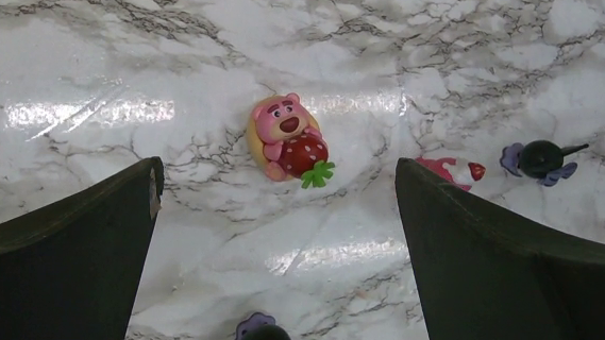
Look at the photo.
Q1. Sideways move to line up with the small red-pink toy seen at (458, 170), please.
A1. Right 12.3 centimeters

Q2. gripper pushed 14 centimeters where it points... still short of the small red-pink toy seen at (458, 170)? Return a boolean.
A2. False

